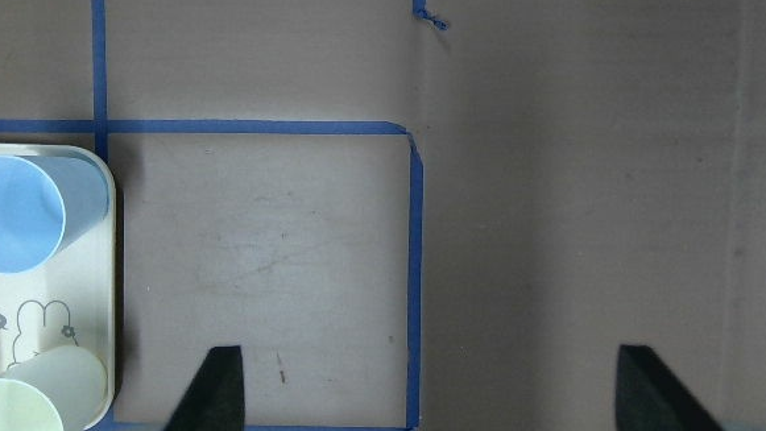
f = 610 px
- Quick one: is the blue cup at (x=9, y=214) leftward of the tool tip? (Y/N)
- Y
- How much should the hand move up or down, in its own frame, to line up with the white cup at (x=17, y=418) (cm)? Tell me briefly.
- The gripper should go 17.8 centimeters down.
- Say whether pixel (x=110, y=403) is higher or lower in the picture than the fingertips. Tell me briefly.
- In the picture, pixel (x=110, y=403) appears lower than the fingertips.
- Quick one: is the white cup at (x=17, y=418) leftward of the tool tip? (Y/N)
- Y
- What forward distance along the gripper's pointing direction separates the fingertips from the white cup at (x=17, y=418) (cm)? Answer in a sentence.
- The remaining forward travel before the fingers are even with the white cup at (x=17, y=418) is 26.2 centimeters.
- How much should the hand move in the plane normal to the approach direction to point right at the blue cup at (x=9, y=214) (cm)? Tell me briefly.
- Shift 28.3 centimeters left and 2.7 centimeters down.
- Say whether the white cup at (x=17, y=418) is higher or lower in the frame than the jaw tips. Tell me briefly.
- In the frame, the white cup at (x=17, y=418) appears lower than the jaw tips.
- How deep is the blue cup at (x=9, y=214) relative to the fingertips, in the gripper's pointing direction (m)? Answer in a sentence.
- In the pointing direction, the distance still to close between the jaws and the blue cup at (x=9, y=214) is 0.269 meters.
